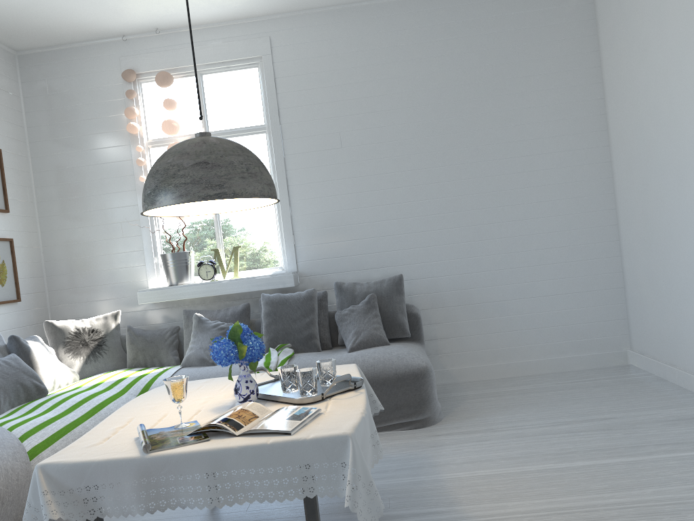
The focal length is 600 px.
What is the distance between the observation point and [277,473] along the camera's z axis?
2010 mm

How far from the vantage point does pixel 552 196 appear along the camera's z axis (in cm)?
566

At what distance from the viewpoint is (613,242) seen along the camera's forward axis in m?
5.64

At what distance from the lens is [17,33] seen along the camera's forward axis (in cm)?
549

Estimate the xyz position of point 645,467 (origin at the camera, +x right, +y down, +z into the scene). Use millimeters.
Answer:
(1601, 1048, 3223)

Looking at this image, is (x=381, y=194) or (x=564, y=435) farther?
(x=381, y=194)

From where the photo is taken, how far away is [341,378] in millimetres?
2578

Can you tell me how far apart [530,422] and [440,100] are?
10.1 feet

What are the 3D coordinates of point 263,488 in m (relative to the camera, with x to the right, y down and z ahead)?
(-0.28, 0.73, 2.01)

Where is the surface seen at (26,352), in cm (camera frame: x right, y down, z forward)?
(-237, 60, 445)

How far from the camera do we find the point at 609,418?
13.5 ft

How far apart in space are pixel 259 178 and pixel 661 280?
3.78m

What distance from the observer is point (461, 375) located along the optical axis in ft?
18.8

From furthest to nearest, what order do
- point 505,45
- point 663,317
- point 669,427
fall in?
point 505,45 → point 663,317 → point 669,427

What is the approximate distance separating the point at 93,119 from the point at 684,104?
16.9 ft

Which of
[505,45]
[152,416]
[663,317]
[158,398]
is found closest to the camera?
[152,416]

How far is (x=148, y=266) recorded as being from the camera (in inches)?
232

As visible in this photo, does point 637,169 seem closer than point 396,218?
Yes

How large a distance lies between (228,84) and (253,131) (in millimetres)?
524

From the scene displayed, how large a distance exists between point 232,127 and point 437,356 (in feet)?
9.79

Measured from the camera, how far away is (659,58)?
14.7 ft

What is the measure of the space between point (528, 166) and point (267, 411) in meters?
4.14

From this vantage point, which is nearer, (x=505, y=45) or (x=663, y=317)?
(x=663, y=317)
